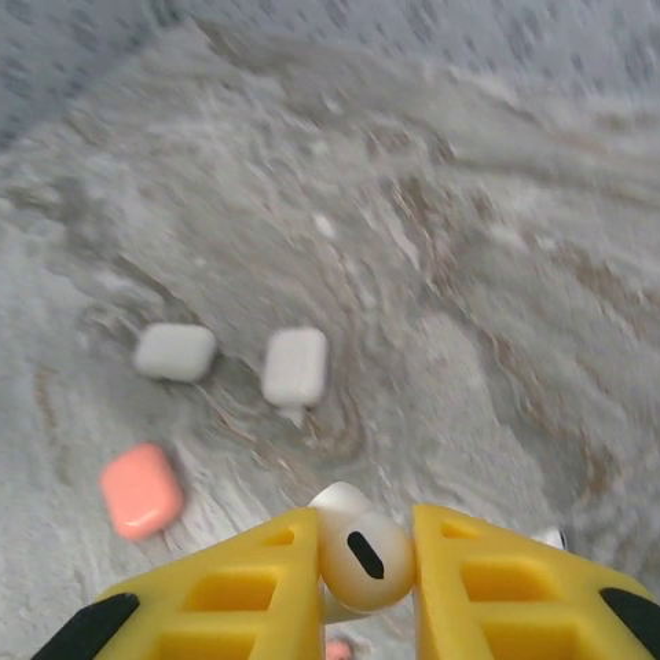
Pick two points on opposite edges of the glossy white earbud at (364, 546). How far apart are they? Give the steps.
Real size ≈ 2.0 cm
Endpoints: (356, 488), (373, 611)
Apparent size = √((373 − 356)² + (611 − 488)²) = 124 px
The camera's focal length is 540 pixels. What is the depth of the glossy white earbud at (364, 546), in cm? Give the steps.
Depth = focal length × real size ÷ apparent size = 540 × 2.0 ÷ 124 = 8.7 cm
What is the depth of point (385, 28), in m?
0.615
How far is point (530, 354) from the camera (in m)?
0.371
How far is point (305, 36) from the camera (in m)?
0.674
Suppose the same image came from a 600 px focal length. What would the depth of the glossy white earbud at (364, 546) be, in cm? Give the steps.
Depth = focal length × real size ÷ apparent size = 600 × 2.0 ÷ 124 = 9.7 cm
